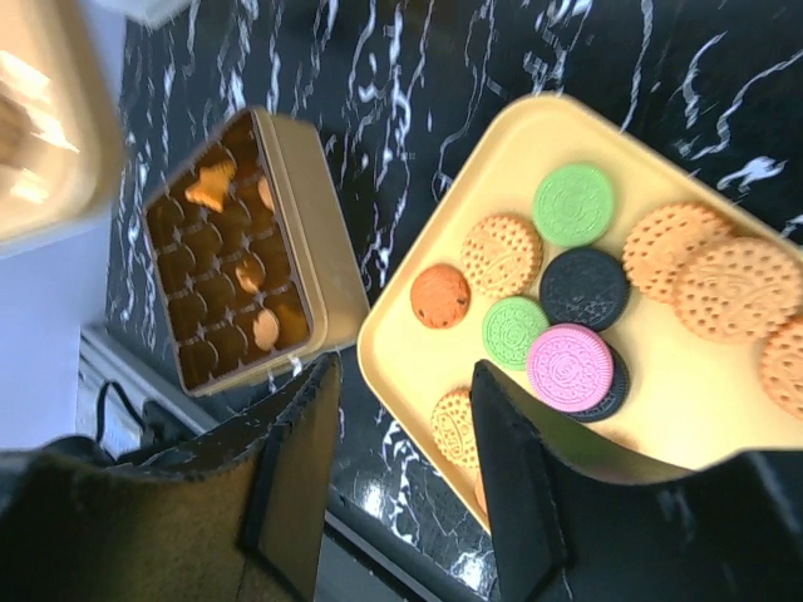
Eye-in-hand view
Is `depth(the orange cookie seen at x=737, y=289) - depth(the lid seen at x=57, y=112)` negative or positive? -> positive
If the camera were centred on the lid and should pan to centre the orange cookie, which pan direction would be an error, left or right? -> left
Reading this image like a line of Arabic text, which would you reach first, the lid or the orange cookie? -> the orange cookie
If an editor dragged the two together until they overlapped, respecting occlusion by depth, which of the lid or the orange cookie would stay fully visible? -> the lid
